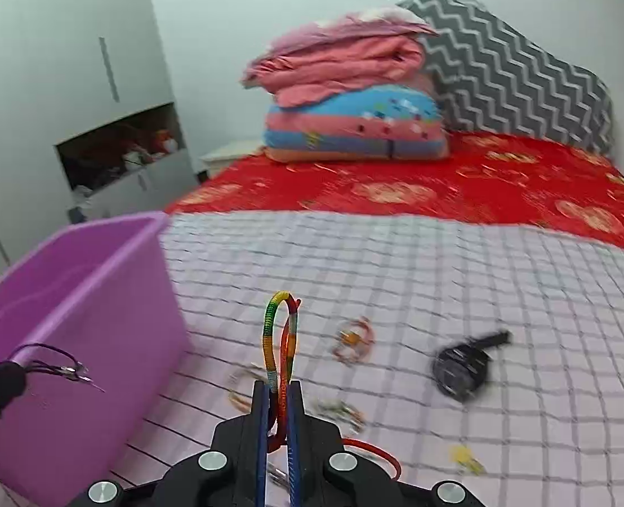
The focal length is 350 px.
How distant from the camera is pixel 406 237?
2.157 ft

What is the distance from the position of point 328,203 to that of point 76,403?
0.72 meters

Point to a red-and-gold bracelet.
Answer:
(355, 341)

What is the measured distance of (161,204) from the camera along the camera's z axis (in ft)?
7.22

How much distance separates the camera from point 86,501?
0.157ft

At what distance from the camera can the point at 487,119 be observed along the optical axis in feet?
4.78

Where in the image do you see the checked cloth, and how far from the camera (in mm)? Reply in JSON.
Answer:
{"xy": [555, 381], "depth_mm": 320}

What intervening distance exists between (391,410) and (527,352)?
0.20m

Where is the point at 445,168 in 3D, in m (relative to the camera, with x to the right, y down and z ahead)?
(0.446, -0.296, 1.077)

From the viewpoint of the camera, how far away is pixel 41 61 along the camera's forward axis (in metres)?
1.19

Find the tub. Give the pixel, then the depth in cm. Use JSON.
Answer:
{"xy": [104, 324], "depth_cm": 27.7}

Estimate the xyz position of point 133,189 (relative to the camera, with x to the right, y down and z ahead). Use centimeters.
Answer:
(-109.9, -44.1, 194.9)

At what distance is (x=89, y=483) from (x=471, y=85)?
1.87 meters

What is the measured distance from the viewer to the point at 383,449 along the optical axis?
289 mm

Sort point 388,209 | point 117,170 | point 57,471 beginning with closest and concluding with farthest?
point 57,471, point 388,209, point 117,170

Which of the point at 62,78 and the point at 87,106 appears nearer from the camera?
the point at 62,78

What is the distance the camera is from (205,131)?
7.535 feet

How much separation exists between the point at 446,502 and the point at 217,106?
2.45 meters

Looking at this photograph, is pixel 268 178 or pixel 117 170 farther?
pixel 117 170

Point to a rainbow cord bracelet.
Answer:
(281, 336)

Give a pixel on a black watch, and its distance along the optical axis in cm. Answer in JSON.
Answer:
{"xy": [464, 367], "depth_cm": 31.9}

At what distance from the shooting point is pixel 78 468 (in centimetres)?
22.7
